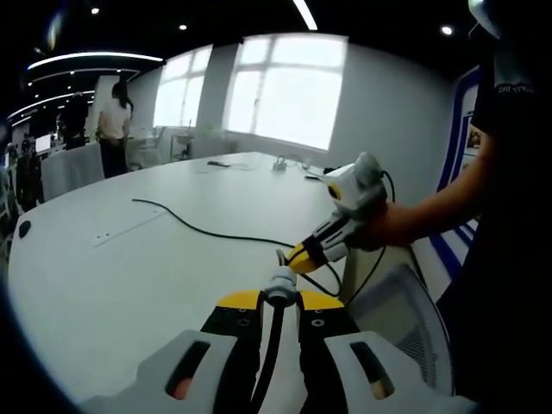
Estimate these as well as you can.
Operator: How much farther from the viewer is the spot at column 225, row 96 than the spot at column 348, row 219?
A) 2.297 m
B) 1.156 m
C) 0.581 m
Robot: A
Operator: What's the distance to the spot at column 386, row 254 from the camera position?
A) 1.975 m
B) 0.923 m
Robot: A
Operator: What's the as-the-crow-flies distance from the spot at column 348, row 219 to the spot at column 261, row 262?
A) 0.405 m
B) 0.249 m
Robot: B
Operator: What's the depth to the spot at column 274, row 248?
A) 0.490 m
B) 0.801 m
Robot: A
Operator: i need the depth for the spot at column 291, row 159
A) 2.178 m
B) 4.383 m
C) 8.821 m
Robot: A
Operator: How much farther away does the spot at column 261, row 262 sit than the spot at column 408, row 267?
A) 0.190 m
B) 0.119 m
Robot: A
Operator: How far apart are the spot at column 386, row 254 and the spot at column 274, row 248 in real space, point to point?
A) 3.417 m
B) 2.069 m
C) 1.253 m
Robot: B
